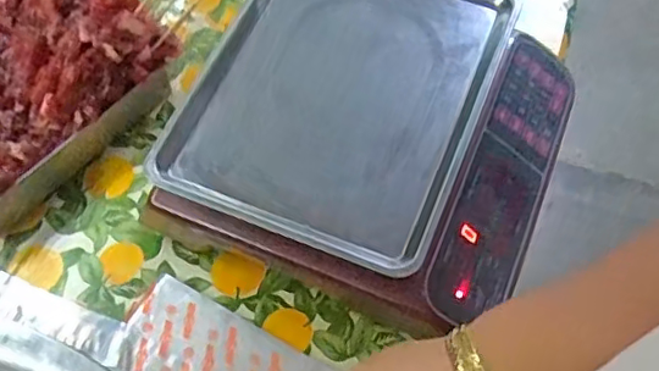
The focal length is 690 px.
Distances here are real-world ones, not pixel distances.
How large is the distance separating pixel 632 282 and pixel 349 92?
293 mm

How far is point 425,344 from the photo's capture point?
48.6 cm

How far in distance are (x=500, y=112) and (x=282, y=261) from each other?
9.54 inches

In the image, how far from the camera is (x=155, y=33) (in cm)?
66.4

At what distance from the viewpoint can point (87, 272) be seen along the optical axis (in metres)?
0.631

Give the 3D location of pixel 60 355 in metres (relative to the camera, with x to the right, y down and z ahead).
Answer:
(-0.172, 0.109, 0.435)

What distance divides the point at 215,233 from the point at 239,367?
4.59 inches

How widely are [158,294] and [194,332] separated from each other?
4.8 centimetres

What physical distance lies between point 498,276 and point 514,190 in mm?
84

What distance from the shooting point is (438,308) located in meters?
0.558

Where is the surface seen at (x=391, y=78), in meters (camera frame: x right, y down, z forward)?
(0.056, -0.094, 0.624)

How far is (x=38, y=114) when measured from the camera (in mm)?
644

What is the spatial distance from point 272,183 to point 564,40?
1.419 ft

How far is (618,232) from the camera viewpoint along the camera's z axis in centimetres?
153.0

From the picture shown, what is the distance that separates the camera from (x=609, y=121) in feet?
5.305

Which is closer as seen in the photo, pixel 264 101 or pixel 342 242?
pixel 342 242

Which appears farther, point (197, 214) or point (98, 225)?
point (98, 225)

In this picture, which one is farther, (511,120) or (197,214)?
(511,120)

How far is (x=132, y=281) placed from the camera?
627 mm

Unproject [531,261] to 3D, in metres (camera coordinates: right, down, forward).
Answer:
(0.440, 0.167, 1.477)

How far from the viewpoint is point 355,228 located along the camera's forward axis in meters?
0.555
